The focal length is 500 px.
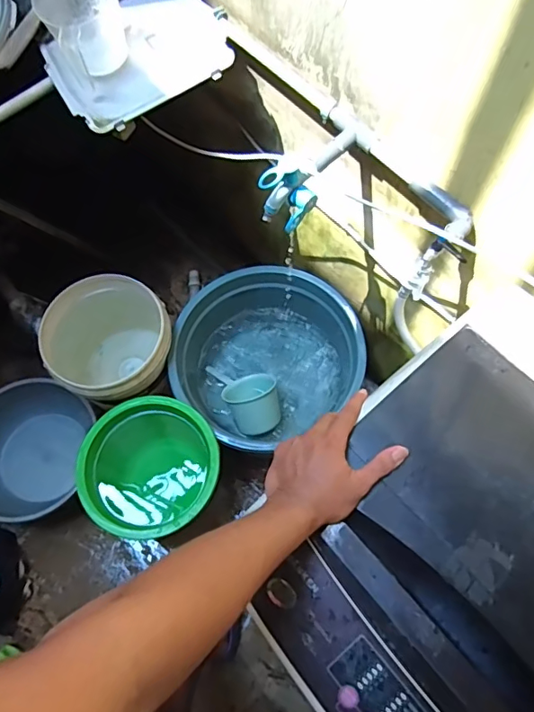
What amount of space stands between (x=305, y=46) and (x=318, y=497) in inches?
28.76

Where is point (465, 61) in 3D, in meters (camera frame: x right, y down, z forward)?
(0.246, -0.366, 0.623)

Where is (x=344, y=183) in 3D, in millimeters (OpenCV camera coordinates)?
(155, -343, 998)

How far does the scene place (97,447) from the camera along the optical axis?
1.17 meters

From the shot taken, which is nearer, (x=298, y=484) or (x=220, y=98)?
(x=298, y=484)

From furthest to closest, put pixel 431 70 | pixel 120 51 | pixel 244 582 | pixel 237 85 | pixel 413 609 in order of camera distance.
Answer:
pixel 237 85
pixel 120 51
pixel 431 70
pixel 413 609
pixel 244 582

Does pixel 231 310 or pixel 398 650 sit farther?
pixel 231 310

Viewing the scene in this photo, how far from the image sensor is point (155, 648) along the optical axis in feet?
0.92

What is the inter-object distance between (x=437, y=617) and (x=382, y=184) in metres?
0.70

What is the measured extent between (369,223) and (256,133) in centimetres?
33.6

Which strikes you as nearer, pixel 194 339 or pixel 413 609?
pixel 413 609

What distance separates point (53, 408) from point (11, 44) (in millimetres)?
918

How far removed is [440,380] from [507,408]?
0.08 m

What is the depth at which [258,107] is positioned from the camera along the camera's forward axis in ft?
3.45

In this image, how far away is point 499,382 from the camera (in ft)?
1.85

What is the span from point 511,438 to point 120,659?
447 mm

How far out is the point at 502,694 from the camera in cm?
47.8

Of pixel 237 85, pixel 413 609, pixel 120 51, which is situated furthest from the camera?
pixel 237 85

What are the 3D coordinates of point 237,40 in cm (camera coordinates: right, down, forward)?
(-5.4, -58.1, 92.4)

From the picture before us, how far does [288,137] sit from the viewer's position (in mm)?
1048

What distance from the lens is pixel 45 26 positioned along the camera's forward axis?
2.938 feet

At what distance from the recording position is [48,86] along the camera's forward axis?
920 mm

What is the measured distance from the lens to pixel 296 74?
88.3cm
